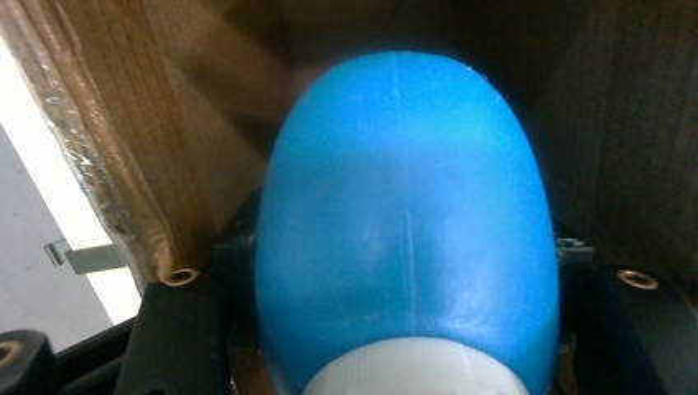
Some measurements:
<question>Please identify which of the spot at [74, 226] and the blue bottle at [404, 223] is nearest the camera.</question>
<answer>The blue bottle at [404, 223].</answer>
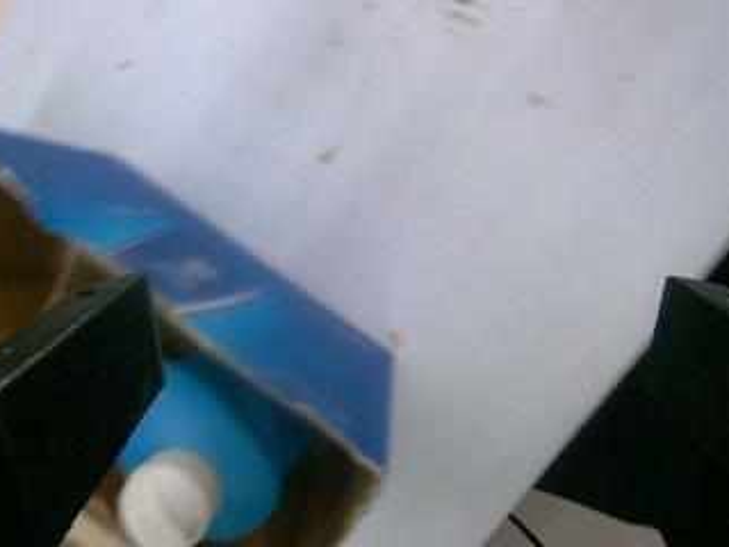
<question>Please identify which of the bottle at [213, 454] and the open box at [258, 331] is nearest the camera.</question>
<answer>The bottle.</answer>
